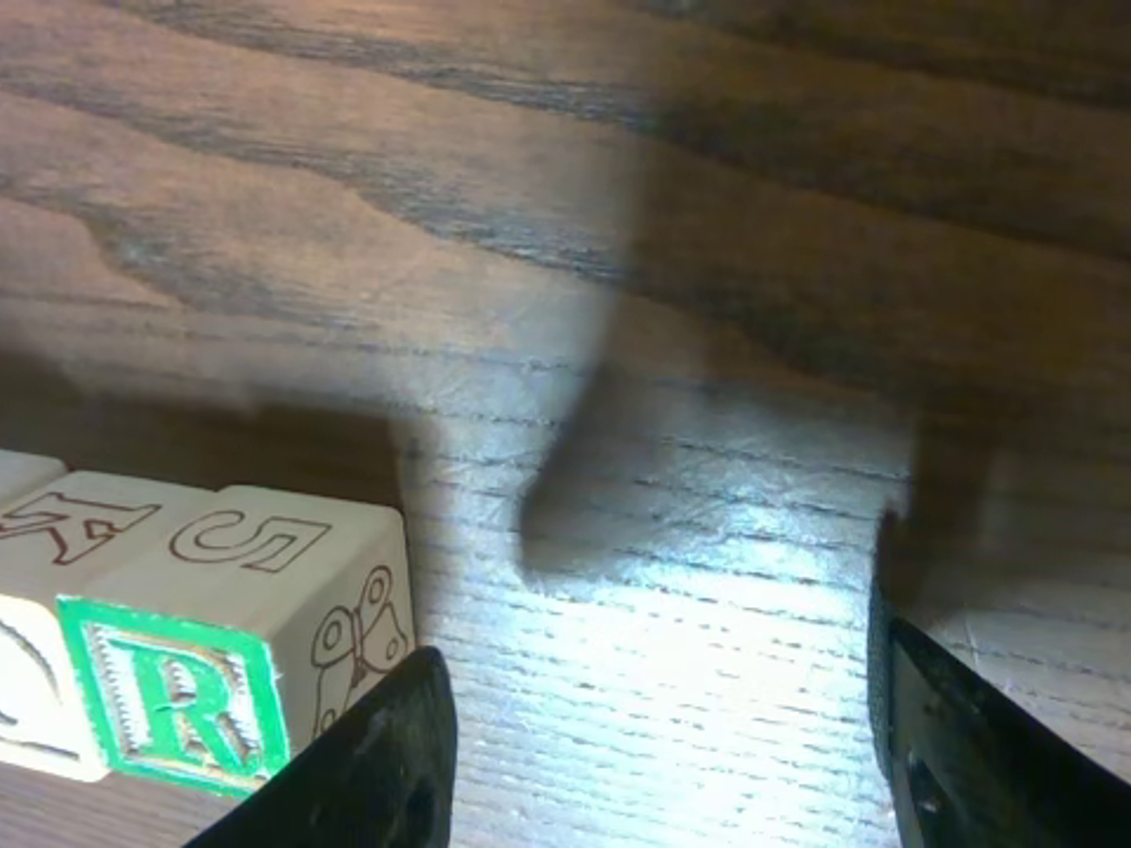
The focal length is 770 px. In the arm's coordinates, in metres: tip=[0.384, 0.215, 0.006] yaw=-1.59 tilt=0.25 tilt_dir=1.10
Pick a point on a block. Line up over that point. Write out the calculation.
Block: at (241, 632)
Going straight down, the gripper lands at: (663, 633)
Offset right in the picture ≈ -0.042 m
Offset up in the picture ≈ 0.012 m
Picture right, in the arm's axes = (cos(yaw), sin(yaw)) = (cos(-1.59), sin(-1.59)) = (-0.019, -1.000)
Picture up, in the arm's axes = (-sin(yaw), cos(yaw)) = (1.000, -0.019)
Move = offset right × picture right + offset up × picture up = -0.042 × (-0.019, -1.000) + 0.012 × (1.000, -0.019) = (0.013, 0.042) m
Goal = tip + move = (0.384, 0.215) + (0.013, 0.042) = (0.397, 0.257) m
Length of the move = √(0.013² + 0.042²) = 0.044 m
Lined up already (within 0.02 m)? 0.044 ≥ 0.02, so no
